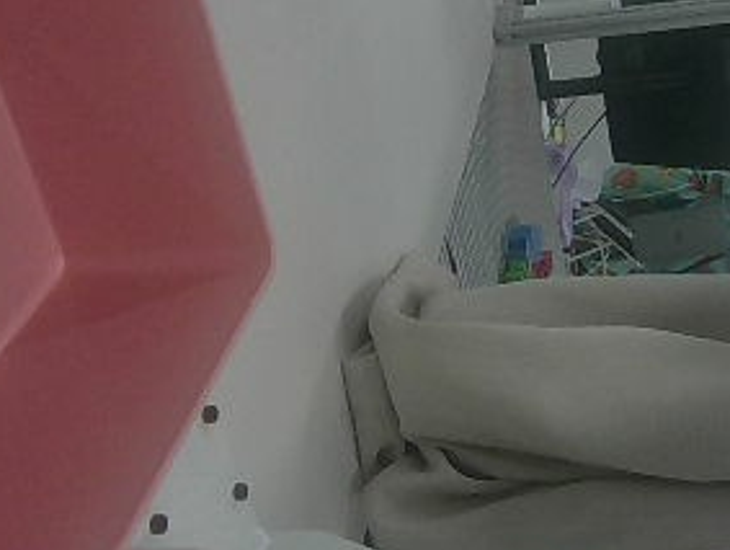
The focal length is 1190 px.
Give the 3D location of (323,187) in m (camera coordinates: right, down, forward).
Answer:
(-0.032, -0.068, 0.923)

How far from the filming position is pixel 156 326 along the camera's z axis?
508 millimetres

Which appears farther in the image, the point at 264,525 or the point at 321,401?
the point at 321,401

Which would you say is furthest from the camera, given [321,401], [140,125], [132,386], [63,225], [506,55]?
[506,55]

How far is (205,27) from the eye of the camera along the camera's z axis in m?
0.489

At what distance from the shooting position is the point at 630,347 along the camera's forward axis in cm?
89.1

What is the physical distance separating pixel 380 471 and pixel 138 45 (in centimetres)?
53.9

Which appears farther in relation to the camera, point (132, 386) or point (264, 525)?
point (264, 525)

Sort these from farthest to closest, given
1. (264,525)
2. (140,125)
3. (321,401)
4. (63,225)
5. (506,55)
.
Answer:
(506,55), (321,401), (264,525), (63,225), (140,125)

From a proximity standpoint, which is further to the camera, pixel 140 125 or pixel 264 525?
pixel 264 525

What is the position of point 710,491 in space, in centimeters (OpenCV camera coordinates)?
(25.7, 16.2, 87.9)

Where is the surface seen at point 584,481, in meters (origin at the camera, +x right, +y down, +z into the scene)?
(0.169, 0.159, 0.915)

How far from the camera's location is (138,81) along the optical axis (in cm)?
50.7

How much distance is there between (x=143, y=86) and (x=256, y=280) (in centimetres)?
9.6

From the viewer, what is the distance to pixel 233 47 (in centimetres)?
77.2

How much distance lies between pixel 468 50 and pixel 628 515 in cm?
77.4

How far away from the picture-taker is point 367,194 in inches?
40.78

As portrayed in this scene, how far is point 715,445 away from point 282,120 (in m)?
0.394

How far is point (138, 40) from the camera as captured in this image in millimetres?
496

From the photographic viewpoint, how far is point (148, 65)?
50.2cm

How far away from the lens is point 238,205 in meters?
0.530

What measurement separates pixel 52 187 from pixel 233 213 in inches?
3.23

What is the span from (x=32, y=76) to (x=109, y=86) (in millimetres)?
33
